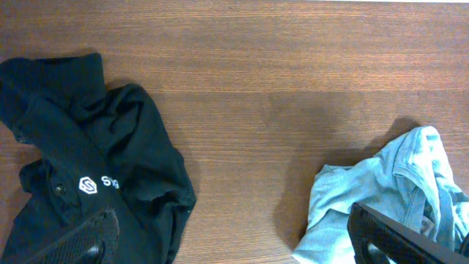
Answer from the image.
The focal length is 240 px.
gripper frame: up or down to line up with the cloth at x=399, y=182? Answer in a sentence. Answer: For pointing at the cloth at x=399, y=182, the required vertical shift in the gripper frame is down.
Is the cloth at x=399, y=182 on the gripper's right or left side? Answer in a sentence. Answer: To reach the cloth at x=399, y=182, the hand has to go right.
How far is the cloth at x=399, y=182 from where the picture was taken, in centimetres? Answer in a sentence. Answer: Seen from the camera, the cloth at x=399, y=182 lies at a depth of 32.2 centimetres.
